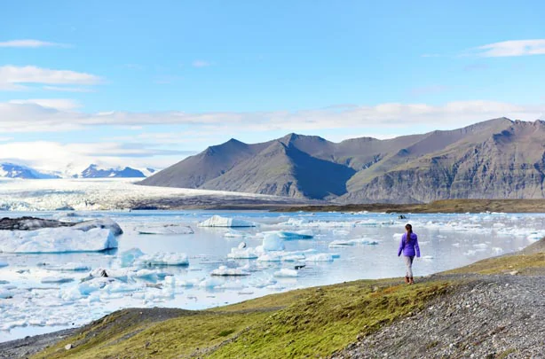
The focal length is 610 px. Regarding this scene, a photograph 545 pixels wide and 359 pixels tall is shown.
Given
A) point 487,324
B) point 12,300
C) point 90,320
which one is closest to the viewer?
point 487,324

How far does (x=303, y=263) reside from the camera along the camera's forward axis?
43.2 m

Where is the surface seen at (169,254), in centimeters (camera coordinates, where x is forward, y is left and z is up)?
(4403, 736, -541)

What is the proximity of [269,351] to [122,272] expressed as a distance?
26735 mm

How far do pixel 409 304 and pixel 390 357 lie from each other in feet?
7.07

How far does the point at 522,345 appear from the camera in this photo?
970 cm

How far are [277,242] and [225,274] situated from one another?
49.3ft

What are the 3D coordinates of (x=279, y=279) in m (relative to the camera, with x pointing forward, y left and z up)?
(35.50, -0.39, -5.80)

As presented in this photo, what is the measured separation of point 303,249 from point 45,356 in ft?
122

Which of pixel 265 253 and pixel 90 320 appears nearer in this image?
pixel 90 320

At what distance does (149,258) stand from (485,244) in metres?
30.4

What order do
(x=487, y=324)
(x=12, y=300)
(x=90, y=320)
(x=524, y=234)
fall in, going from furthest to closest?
1. (x=524, y=234)
2. (x=12, y=300)
3. (x=90, y=320)
4. (x=487, y=324)

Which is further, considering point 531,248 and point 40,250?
point 40,250

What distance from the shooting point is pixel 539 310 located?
1107 centimetres

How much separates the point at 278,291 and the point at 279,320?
16.2 m

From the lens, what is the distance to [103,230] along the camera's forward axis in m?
60.1

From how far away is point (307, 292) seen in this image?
25.1m

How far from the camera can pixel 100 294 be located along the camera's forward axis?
103ft

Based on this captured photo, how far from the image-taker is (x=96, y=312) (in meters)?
26.9

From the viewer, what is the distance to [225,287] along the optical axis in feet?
108

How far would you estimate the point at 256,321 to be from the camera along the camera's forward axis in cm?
1662

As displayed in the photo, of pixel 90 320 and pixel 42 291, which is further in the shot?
pixel 42 291

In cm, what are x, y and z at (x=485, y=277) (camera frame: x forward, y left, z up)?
(1393, -485, -224)
